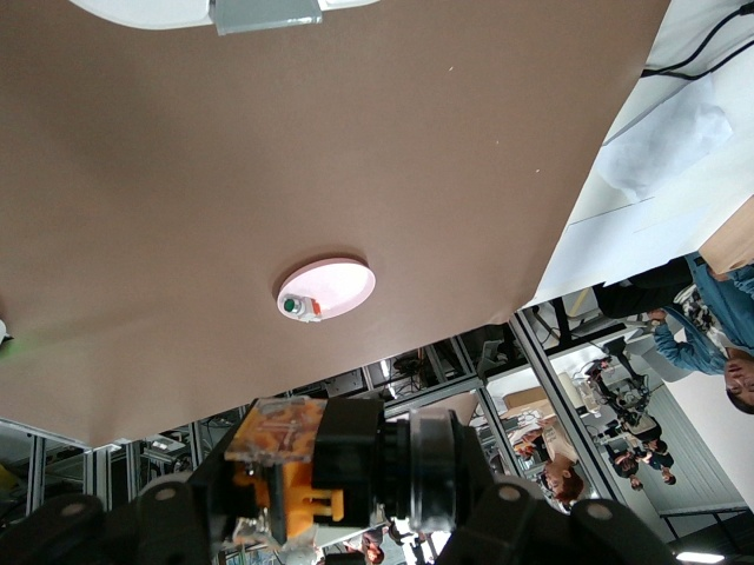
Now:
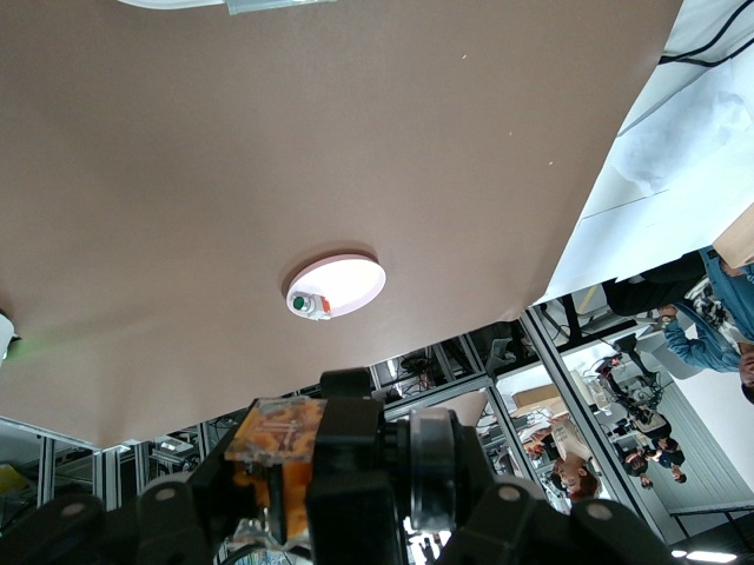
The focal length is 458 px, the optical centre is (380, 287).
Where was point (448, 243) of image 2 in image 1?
[437, 247]
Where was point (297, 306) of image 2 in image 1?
[288, 308]
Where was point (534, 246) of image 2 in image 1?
[522, 251]
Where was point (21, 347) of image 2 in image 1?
[13, 347]
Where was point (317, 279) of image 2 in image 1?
[307, 282]
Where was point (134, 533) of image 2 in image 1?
on the gripper
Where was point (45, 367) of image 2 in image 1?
[37, 367]
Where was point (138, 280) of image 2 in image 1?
[130, 282]
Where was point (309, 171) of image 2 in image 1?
[299, 177]
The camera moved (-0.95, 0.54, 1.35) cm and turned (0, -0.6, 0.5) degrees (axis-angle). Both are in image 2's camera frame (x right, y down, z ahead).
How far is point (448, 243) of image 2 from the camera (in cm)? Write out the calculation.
Same point in image 1: (437, 247)
Lens distortion: small
With the camera's turn undone = (437, 247) rotated by (0, 0.6, -0.5) degrees = (442, 246)
Disparity in x = 442 - 448 = -6 px, too small to triangulate
Depth ≈ 83.4 cm
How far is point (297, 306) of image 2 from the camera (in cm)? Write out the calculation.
Same point in image 1: (288, 308)
Lens distortion: small
With the camera's turn undone = (288, 308) rotated by (0, 0.6, -0.5) degrees = (293, 309)
Disparity in x = 293 - 297 = -4 px, too small to triangulate
Depth ≈ 80.6 cm
